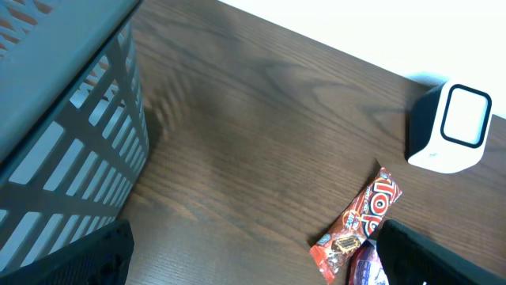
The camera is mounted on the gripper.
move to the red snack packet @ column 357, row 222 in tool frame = 13.9 centimetres right; 17.6 centimetres down; 19.3 centimetres forward
